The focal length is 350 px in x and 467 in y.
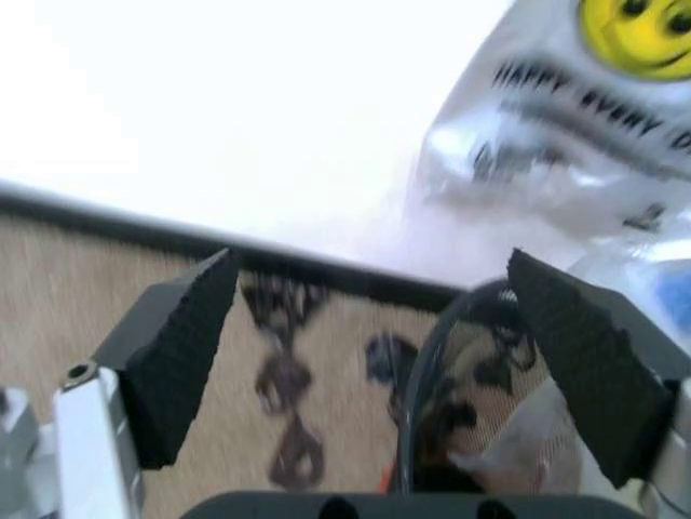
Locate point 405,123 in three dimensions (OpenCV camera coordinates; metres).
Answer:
(0.066, -0.108, 0.373)

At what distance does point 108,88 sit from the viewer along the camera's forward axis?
376mm

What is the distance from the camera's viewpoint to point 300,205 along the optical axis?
45.0cm

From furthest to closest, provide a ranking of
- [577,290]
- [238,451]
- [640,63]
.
[238,451], [640,63], [577,290]

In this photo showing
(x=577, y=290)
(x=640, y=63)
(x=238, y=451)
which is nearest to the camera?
(x=577, y=290)

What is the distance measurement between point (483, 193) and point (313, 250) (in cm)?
23.0

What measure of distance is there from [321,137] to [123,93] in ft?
0.717

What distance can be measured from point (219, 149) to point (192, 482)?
0.286m

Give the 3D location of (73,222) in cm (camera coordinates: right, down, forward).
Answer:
(-38.5, -3.9, 49.5)

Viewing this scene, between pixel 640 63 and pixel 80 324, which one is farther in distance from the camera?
pixel 80 324

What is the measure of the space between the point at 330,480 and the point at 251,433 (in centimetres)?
10.8

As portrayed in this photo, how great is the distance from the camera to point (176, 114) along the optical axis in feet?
1.272

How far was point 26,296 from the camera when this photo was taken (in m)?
0.446

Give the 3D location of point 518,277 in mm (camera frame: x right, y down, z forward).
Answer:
(61, 5, 121)

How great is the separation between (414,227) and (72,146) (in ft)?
1.413

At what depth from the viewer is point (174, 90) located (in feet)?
1.222

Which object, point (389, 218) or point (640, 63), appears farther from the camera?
point (389, 218)

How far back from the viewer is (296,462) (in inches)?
16.75

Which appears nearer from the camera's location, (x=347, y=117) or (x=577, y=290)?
(x=577, y=290)

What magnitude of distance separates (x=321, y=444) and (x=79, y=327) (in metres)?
0.326

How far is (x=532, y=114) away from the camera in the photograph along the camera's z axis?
354 mm

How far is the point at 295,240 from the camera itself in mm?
486

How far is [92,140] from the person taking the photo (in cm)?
41.6
